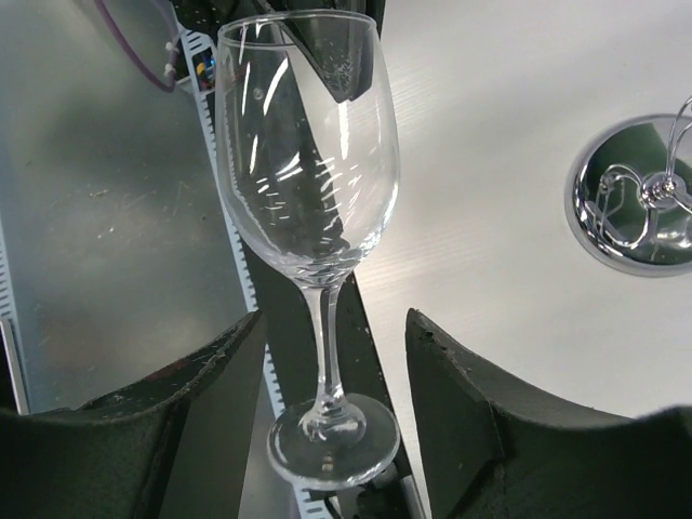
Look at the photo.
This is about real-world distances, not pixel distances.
Distance (the spot at (291,490), the spot at (601,285)): 380 mm
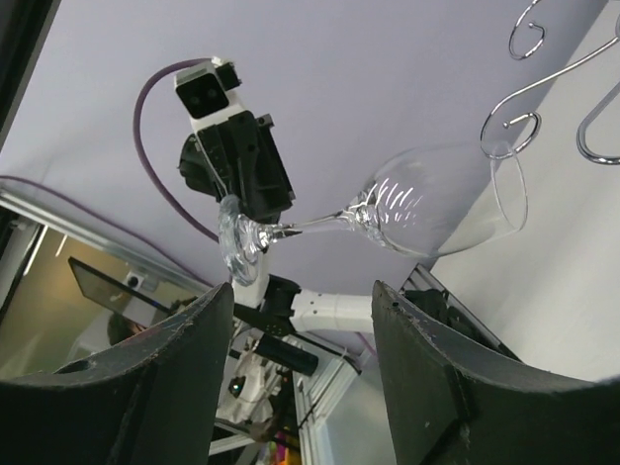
Distance (the spot at (304,103), the spot at (139,354)): 805 mm
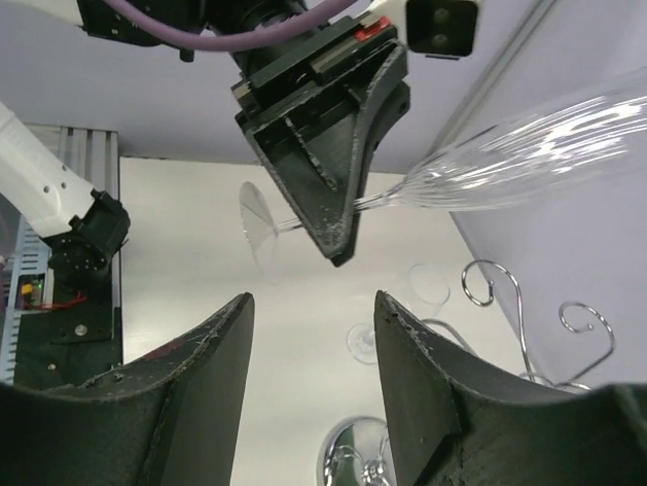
Distance (the spot at (10,286), the spot at (607,40)): 984 mm
